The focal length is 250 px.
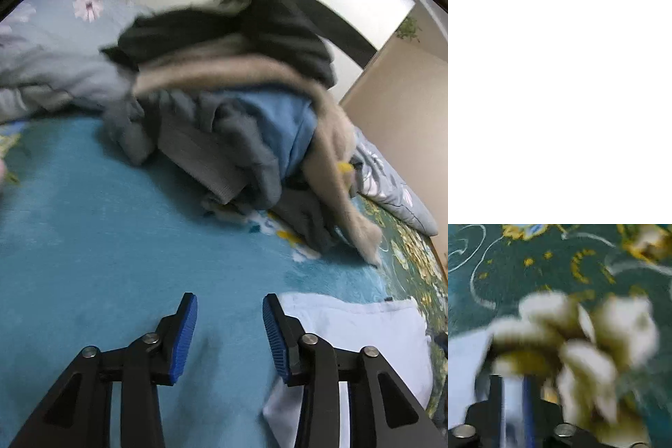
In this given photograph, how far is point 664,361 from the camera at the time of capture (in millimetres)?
136

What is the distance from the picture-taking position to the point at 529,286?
0.204m

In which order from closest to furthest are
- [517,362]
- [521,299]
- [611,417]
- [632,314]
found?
[611,417] < [632,314] < [517,362] < [521,299]

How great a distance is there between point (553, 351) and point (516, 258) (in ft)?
0.356

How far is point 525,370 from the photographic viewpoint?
6.75 inches

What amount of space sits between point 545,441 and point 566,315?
109 millimetres

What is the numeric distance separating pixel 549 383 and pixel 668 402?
0.248ft

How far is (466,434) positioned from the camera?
2.97 inches

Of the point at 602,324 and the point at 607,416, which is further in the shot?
the point at 602,324

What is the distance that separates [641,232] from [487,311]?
14.7 cm

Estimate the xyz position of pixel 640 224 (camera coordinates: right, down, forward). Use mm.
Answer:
(68, -87, 182)

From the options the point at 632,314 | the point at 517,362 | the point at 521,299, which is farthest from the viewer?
the point at 521,299

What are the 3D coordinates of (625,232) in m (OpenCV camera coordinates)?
(0.056, -0.080, 0.185)

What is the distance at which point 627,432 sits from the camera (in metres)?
0.128

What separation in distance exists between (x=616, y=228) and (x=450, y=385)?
18.8 centimetres

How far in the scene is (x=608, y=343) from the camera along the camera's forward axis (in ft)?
0.510

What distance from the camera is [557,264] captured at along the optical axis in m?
0.202

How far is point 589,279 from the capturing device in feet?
0.596

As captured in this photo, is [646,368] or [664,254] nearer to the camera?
[646,368]

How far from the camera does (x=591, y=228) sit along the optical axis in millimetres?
203

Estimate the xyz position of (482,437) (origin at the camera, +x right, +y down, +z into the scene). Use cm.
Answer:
(-2.6, 3.6, 8.0)

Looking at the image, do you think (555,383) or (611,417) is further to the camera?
(555,383)

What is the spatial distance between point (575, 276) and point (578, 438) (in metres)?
0.134
